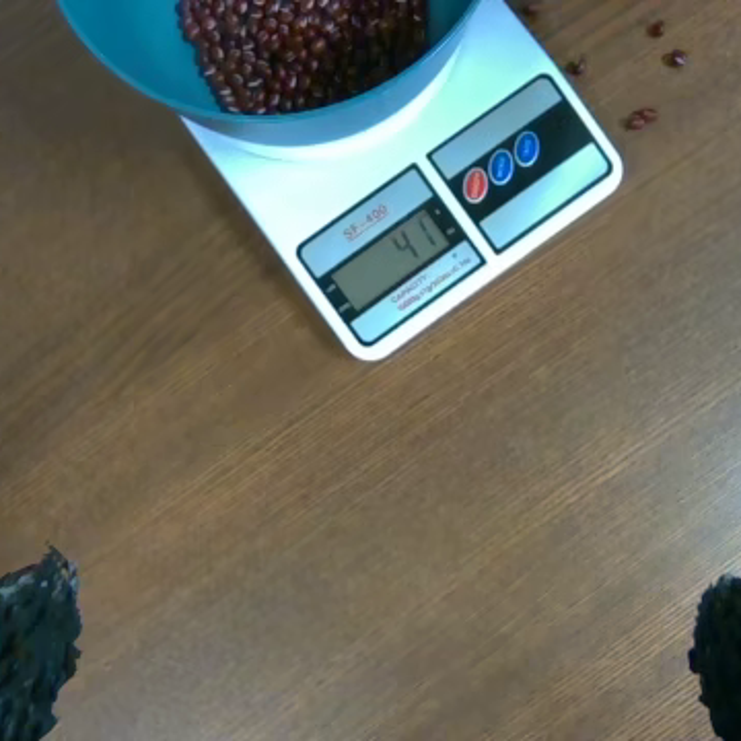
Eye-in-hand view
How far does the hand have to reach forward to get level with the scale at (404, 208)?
234 mm
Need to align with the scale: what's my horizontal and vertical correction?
right 3 mm, up 5 mm
